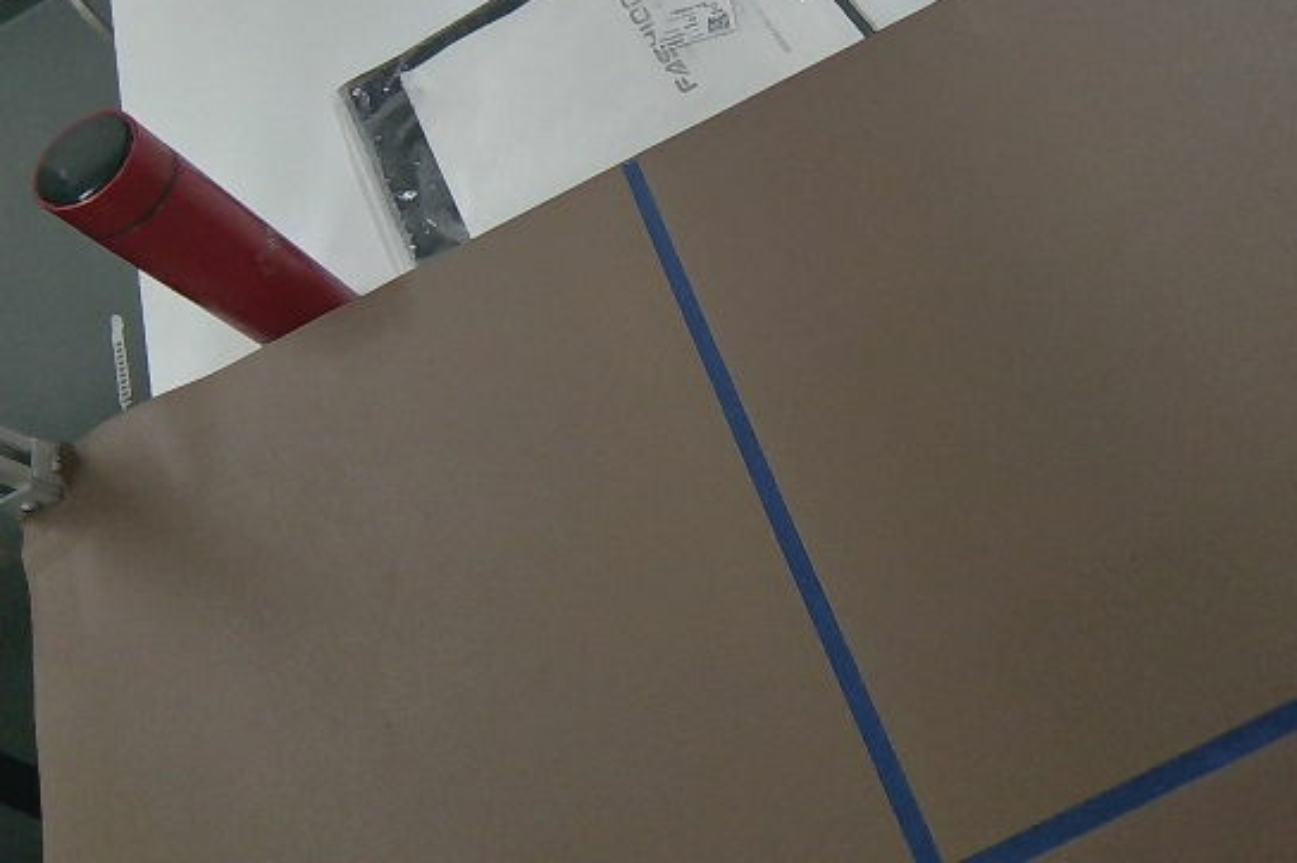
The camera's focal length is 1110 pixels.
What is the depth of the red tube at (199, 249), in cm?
58.7
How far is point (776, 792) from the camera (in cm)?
46.7
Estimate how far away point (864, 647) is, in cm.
48.4
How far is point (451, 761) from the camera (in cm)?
50.8
